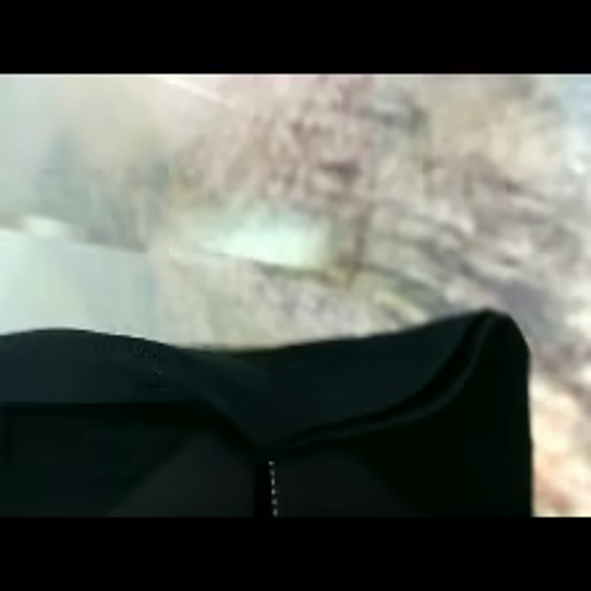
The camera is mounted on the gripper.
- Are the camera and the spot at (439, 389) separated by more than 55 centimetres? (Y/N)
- N
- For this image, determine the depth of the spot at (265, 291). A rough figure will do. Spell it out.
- thirty-four centimetres
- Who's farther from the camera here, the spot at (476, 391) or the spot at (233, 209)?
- the spot at (233, 209)
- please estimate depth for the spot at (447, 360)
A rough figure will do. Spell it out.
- twenty-five centimetres
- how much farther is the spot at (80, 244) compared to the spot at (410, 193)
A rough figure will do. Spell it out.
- twenty-six centimetres
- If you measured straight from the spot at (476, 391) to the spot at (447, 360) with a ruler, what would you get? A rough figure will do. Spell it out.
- two centimetres
